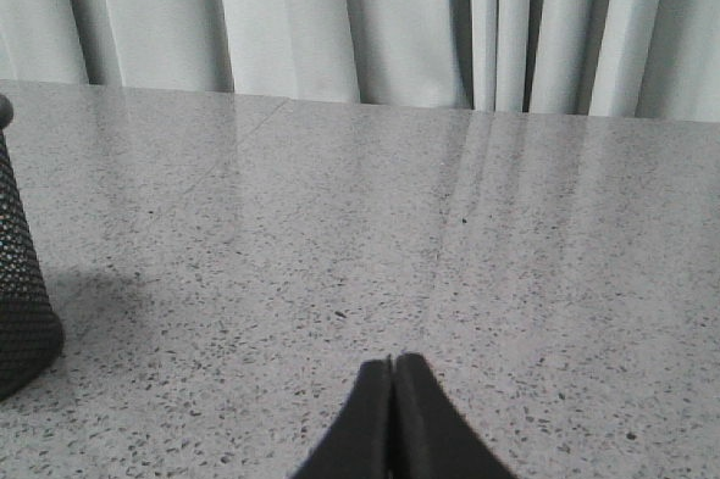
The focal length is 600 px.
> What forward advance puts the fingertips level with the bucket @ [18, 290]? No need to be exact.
Approximately 0.10m.
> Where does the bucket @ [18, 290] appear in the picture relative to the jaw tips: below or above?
Above.
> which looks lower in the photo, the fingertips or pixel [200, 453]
Pixel [200, 453].
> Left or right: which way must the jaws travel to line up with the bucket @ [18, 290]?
Left.
